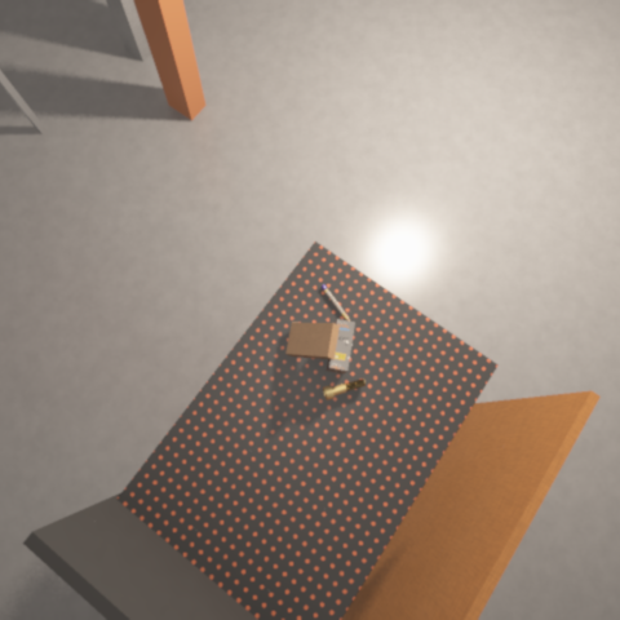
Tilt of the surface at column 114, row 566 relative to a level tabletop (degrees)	90 deg
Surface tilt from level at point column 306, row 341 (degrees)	38 deg
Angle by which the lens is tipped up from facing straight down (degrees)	15 deg
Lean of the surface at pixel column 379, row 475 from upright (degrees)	90 deg
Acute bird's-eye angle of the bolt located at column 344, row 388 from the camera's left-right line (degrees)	17 deg
